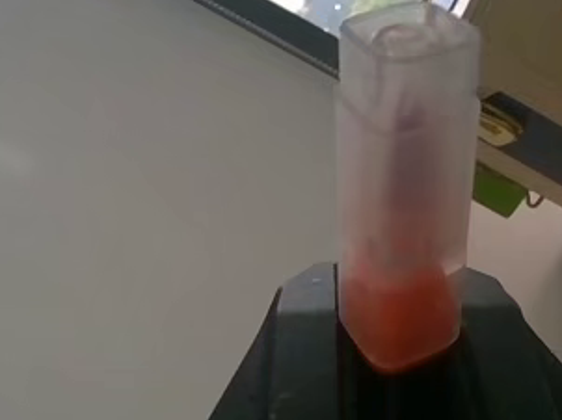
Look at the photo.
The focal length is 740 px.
How wide do my fingers need to spread to hold the black-bodied pen? Report lengths in mm. Just the number.

12

The black-bodied pen — how long is it? Report lengths in mm. Just the number.

34

How far from the camera would you say the black-bodied pen is? Report lengths in mm. Just the number.

64

